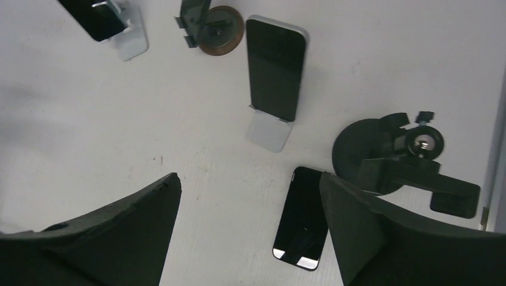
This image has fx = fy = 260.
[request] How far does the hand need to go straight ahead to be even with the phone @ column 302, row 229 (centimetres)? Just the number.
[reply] 6.7
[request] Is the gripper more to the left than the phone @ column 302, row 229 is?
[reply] yep
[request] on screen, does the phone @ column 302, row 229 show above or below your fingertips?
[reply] below
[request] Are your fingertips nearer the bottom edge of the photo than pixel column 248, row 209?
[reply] nope
